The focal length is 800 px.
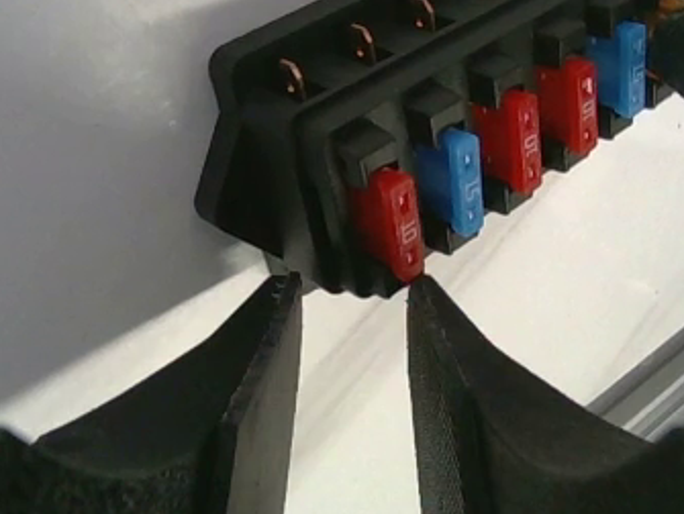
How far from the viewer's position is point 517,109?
0.438ft

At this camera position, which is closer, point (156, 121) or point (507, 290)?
point (156, 121)

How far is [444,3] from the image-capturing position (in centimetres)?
14.4

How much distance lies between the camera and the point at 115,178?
13.3 centimetres

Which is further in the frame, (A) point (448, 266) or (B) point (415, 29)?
(A) point (448, 266)

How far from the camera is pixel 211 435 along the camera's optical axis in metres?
0.079

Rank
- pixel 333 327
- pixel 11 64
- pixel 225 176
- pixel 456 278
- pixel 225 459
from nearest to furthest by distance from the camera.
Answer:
1. pixel 225 459
2. pixel 11 64
3. pixel 225 176
4. pixel 333 327
5. pixel 456 278

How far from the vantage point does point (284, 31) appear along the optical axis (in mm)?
132

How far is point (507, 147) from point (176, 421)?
3.19 inches

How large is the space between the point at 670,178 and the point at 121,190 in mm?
190

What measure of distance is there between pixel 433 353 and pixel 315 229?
0.112 feet

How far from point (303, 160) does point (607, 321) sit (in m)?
0.178

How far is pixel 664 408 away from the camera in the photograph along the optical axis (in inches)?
12.81

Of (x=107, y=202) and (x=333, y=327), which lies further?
(x=333, y=327)

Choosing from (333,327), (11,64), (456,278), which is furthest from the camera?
(456,278)

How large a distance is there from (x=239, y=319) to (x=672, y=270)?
0.215 metres

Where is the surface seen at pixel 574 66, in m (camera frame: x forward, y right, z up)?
(0.141, 0.042, 0.035)

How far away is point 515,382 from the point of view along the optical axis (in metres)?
0.095

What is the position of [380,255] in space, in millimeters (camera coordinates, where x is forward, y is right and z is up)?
(131, 6, 0)

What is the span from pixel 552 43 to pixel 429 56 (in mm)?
25

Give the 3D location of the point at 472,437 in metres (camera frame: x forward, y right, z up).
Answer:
(0.078, 0.012, -0.017)

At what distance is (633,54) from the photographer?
148 millimetres

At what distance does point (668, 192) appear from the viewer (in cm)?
26.1
